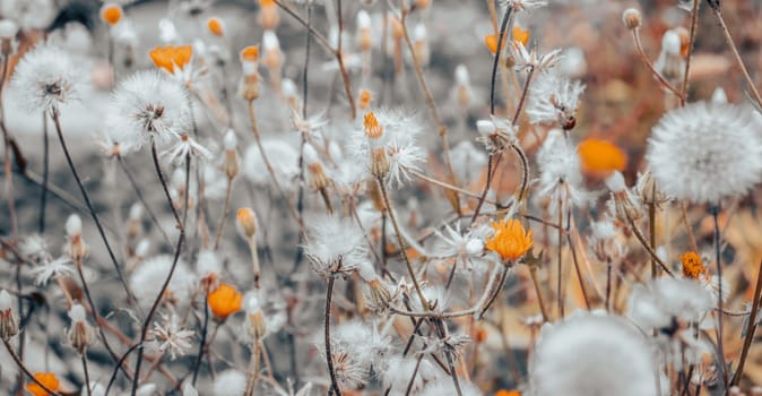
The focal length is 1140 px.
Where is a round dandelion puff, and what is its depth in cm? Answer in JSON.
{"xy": [147, 111], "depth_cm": 46.6}
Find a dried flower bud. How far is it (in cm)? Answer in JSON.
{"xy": [79, 329], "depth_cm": 47.8}
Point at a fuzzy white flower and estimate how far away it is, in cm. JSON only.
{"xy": [668, 302], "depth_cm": 36.9}
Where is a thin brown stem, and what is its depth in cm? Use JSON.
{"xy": [224, 213], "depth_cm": 53.4}
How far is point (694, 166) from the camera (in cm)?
40.1
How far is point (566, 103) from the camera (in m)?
0.47
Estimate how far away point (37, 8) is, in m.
0.67
